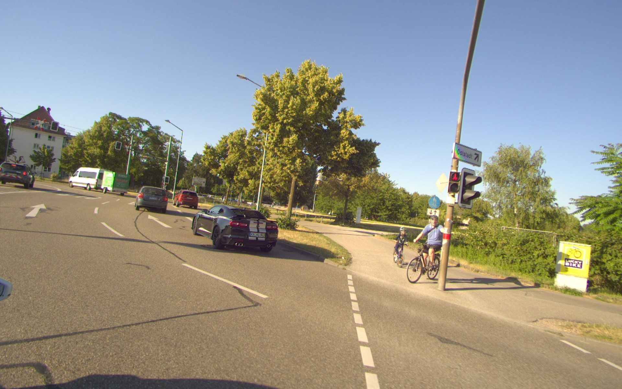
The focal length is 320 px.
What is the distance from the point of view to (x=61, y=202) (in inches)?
664

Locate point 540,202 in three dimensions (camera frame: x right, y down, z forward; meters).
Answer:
(24.66, -0.03, 34.59)

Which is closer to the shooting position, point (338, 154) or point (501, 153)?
point (338, 154)

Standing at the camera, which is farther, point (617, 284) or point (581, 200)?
point (581, 200)

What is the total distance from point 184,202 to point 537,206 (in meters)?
35.5

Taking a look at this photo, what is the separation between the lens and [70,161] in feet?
198

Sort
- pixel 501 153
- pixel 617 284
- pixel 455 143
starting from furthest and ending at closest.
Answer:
pixel 501 153 → pixel 617 284 → pixel 455 143

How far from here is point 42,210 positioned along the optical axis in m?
12.7

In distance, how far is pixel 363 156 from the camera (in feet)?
63.4

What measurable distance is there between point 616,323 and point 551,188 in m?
35.3

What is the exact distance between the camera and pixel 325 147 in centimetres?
1833

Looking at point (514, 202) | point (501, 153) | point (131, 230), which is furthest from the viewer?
point (501, 153)

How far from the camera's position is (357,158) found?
18973 millimetres

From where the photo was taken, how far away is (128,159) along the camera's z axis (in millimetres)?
49145

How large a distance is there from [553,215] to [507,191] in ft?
17.2

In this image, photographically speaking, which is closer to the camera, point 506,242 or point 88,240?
point 88,240

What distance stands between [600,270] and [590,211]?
3.23m

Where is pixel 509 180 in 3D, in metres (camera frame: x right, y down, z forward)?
(21.97, -2.42, 35.73)

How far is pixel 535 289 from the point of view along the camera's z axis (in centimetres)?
1001

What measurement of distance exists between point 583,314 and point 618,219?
8.24 meters

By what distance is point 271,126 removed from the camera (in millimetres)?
16828

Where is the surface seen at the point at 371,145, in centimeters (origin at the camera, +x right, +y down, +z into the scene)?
(352, -329, 1905)

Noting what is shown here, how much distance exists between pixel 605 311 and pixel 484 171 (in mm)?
31564
